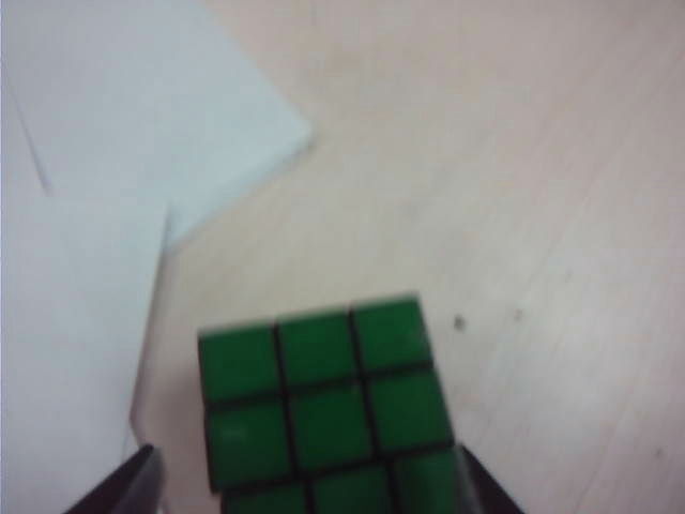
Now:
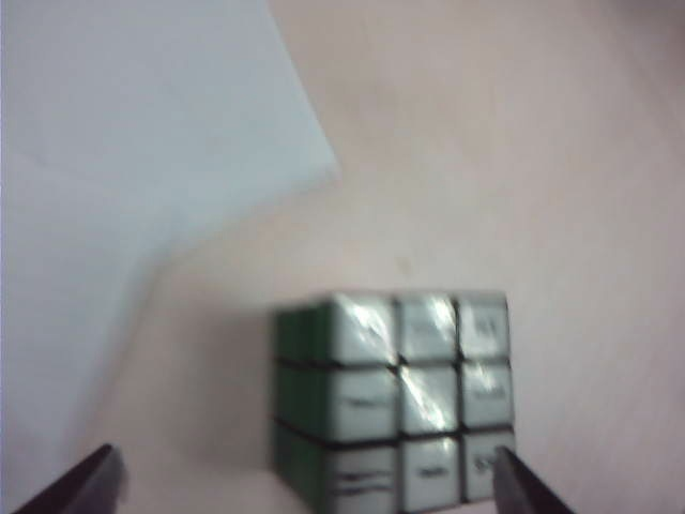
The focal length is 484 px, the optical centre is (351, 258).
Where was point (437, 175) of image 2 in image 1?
[431, 114]
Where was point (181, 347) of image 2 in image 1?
[206, 323]
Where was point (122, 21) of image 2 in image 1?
[115, 74]
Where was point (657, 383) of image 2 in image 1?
out of view
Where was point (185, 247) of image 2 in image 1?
[195, 236]
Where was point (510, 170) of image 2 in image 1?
[515, 88]
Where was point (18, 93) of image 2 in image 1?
[44, 150]
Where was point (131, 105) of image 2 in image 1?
[131, 134]
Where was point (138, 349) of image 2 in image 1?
[169, 331]
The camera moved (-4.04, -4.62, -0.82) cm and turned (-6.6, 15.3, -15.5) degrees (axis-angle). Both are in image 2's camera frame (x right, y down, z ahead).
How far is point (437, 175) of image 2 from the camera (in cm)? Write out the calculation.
Same point in image 1: (431, 114)
Lens distortion: small
Corrected for the turn = (431, 114) rotated by (6.6, -15.3, 15.5) degrees = (347, 65)
Disparity in y = 65 - 175 = -110 px
Pixels from centre = 65 - 258 = -193 px
Depth = (focal length × move down - pixels from centre × move ahead) / disparity = (484 × (-4.62) - (-193) × (-0.82)) / (-110) = (-2236.08 - 158.26) / (-110) = -2394.34 / (-110) = 21.8 cm
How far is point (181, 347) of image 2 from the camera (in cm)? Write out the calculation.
Same point in image 1: (206, 323)
Lens distortion: small
Corrected for the turn = (206, 323) rotated by (6.6, -15.3, 15.5) degrees = (45, 207)
Disparity in y = 207 - 347 = -140 px
Pixels from centre = 207 - 258 = -51 px
Depth = (focal length × move down - pixels from centre × move ahead) / disparity = (484 × (-4.62) - (-51) × (-0.82)) / (-140) = (-2236.08 - 41.82) / (-140) = -2277.9 / (-140) = 16.3 cm
